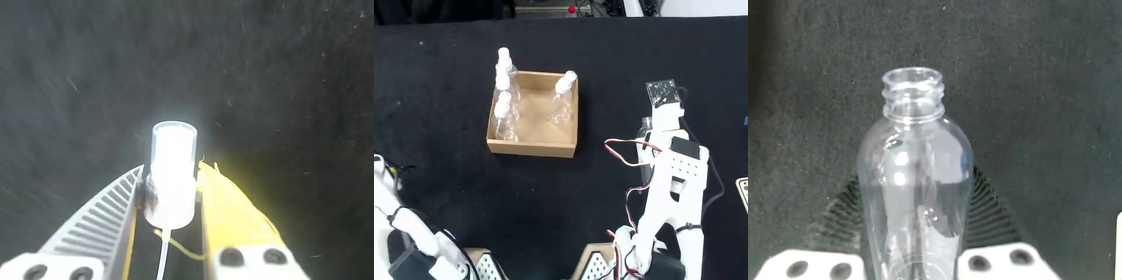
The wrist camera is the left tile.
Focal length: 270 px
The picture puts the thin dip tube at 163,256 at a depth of 169 mm.
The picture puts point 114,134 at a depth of 157 mm.
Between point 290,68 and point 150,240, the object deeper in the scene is point 150,240.
